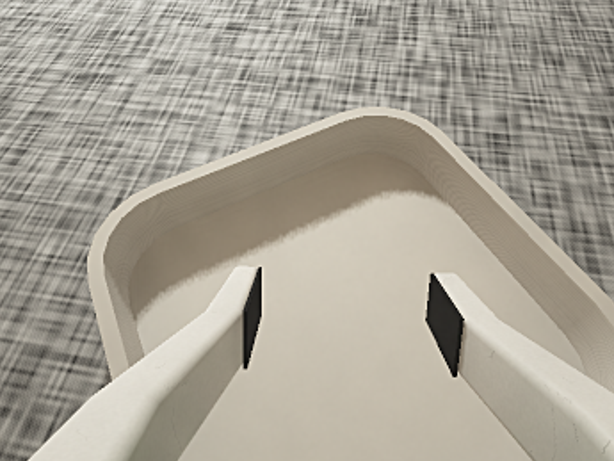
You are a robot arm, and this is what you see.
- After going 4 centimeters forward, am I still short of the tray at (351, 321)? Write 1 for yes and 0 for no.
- 1
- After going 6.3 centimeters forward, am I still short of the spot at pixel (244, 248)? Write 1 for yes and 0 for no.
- 1
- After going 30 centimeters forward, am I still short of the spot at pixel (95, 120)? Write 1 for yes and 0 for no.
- 0
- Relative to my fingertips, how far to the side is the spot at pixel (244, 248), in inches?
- Left 1.9 inches.
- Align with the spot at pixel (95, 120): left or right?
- Left.
